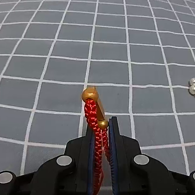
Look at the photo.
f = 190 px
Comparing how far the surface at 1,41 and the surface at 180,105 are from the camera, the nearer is the surface at 180,105.
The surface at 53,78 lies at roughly 21.1cm from the camera.
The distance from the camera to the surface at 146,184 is 6.9cm.
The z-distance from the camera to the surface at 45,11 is 28.9cm.
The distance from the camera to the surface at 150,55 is 24.5cm.
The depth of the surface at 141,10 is 31.2cm.
